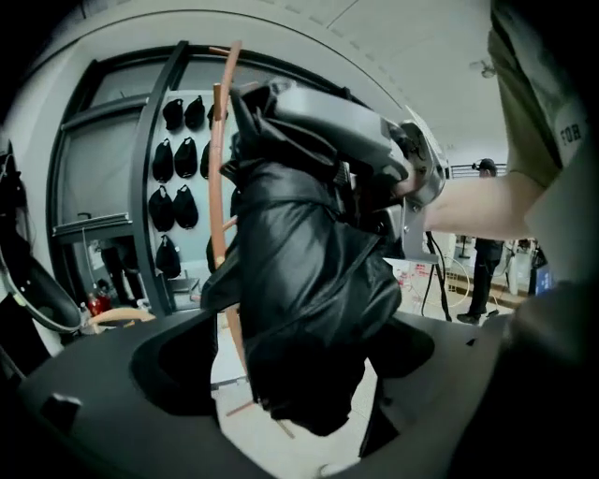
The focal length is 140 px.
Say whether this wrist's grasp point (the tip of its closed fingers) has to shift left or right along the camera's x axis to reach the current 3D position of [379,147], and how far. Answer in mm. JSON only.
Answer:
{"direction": "right", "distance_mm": 54}

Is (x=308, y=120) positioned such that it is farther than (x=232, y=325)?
No

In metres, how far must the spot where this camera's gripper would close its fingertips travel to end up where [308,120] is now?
0.135

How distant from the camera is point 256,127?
0.238 ft

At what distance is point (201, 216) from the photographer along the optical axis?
0.783 meters

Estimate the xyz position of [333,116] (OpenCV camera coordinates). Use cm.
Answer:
(2.4, -8.4, 7.6)

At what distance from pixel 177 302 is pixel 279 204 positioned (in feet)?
4.639

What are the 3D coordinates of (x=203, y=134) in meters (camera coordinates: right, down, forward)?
(-0.619, -0.693, 0.692)

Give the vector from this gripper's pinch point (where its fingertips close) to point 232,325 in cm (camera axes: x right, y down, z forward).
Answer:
(-19.8, 19.5, 24.2)

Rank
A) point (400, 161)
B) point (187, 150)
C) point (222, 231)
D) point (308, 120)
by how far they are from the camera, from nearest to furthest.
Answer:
point (308, 120), point (400, 161), point (222, 231), point (187, 150)

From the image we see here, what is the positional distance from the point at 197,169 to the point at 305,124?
0.975 m

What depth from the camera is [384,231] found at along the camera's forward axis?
11.5 centimetres

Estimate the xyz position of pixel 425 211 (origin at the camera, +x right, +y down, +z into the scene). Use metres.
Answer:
(0.124, -0.027, 0.109)

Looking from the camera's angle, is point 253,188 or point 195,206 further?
point 195,206

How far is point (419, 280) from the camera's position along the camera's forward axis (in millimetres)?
1156

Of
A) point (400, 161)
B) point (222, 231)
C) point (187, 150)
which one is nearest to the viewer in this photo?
point (400, 161)

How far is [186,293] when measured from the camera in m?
1.055

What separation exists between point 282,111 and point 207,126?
1.090 m

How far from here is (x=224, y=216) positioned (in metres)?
0.852

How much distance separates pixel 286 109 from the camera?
7.0 cm

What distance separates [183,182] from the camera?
27.42 inches

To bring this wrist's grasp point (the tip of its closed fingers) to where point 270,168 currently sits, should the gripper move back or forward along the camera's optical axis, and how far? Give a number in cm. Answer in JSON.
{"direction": "back", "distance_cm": 2.9}

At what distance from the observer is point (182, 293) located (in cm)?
103.3

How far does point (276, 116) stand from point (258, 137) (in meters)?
0.018

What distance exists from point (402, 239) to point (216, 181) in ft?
1.219

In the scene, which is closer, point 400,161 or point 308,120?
point 308,120

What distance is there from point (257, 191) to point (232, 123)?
1.123 m
